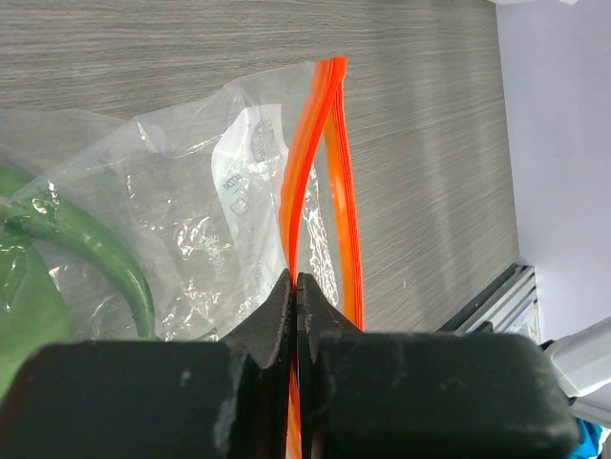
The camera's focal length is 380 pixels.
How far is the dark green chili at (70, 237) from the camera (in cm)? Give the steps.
Actual size ≈ 10.1 cm
Endpoints: (25, 198), (153, 307)
Size in pixels = √((153 − 25)² + (307 − 198)²) = 168 px
Distance = focal length × actual size ÷ size in pixels = 380 × 10.1 ÷ 168 = 22.8 cm
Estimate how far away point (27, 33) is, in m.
0.229
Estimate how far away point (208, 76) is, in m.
0.304
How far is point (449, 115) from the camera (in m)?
0.533
